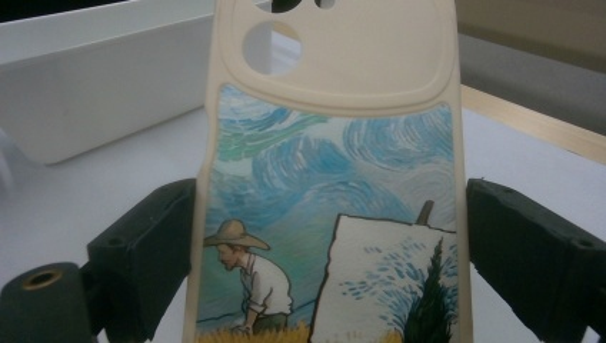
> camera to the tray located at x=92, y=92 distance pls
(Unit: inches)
10.1in.
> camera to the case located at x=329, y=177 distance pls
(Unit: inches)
2.9in.
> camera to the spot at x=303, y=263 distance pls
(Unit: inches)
2.8in.
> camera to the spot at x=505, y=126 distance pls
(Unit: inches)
13.0in.
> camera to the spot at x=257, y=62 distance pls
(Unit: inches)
14.0in.
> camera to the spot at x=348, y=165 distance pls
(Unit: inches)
3.0in.
